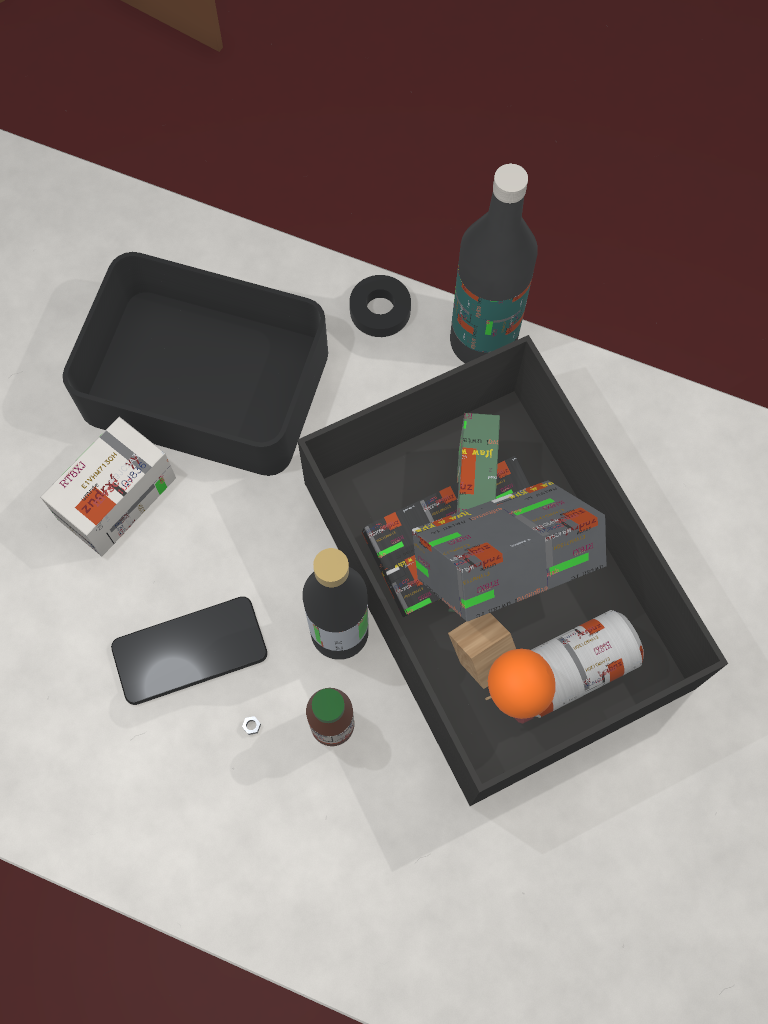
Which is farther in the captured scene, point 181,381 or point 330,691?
point 181,381

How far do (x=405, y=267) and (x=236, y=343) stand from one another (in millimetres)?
1043

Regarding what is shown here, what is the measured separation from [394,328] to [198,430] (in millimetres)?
262

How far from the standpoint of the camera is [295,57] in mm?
2481

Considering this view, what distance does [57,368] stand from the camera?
4.338ft

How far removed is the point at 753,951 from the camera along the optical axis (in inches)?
43.99

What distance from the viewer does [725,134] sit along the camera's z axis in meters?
2.418

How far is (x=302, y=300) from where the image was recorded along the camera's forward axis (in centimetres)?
126.2

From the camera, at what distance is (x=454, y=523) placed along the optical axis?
113.0cm

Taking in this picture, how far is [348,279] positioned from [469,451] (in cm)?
30.0

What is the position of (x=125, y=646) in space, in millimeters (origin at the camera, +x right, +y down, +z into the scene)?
(-264, 137, 1207)

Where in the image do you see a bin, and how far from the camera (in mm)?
(199, 362), 1322 mm

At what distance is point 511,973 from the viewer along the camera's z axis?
1110 millimetres

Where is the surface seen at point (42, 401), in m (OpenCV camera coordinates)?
(-0.378, -0.122, 1.309)

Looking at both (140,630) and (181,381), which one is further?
(181,381)

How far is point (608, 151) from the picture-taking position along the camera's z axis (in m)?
2.404

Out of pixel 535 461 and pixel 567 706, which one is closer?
pixel 567 706

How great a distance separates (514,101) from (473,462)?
1.506m
